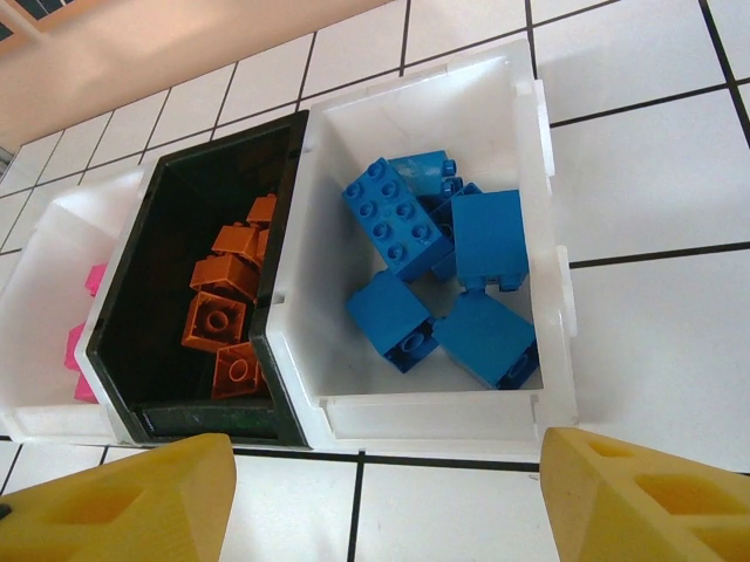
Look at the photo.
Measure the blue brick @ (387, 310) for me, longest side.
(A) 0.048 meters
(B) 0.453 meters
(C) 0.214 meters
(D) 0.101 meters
(A)
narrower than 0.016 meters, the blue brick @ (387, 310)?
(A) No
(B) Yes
(A)
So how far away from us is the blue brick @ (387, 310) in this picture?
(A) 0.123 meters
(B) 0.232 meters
(B)
